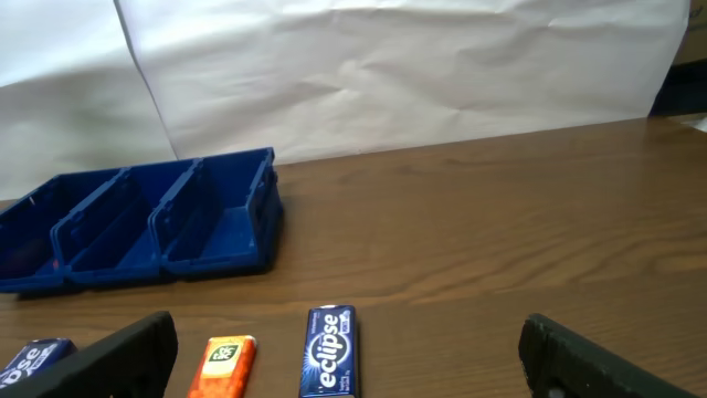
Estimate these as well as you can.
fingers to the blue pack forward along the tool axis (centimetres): 10.6
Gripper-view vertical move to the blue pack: down
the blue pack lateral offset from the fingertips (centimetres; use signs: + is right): -1.8
